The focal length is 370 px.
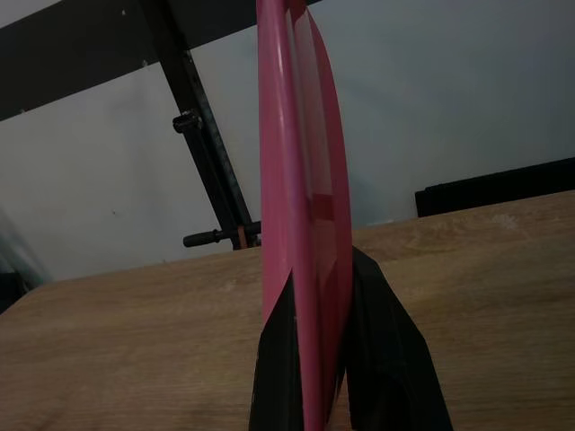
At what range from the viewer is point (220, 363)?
298 millimetres

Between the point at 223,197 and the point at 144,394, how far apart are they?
592 mm

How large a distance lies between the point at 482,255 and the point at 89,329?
1.400ft

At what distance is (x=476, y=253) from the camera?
327 millimetres

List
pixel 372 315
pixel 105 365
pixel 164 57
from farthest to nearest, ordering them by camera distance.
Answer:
1. pixel 164 57
2. pixel 105 365
3. pixel 372 315

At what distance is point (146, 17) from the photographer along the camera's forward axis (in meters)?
0.750

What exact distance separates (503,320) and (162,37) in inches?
31.04

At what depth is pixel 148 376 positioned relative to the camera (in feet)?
1.007

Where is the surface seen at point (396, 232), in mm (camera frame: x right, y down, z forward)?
(122, 26, 406)

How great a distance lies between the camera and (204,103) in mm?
833

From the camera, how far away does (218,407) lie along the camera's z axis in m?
0.259

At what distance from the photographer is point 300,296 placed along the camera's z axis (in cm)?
6.1

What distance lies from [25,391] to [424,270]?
391 millimetres

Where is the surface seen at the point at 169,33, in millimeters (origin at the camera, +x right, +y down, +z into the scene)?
(-246, -365, 754)

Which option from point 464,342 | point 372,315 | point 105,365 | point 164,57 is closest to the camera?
point 372,315

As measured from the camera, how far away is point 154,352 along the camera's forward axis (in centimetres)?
33.6

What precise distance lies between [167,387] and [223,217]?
0.598 m

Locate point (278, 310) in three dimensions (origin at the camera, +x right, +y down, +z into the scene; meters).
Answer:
(-0.002, 0.021, 0.074)

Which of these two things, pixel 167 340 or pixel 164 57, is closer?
pixel 167 340

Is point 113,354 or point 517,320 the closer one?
point 517,320

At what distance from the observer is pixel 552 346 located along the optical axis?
222 millimetres

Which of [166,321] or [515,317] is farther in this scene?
[166,321]

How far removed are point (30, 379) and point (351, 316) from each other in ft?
1.367
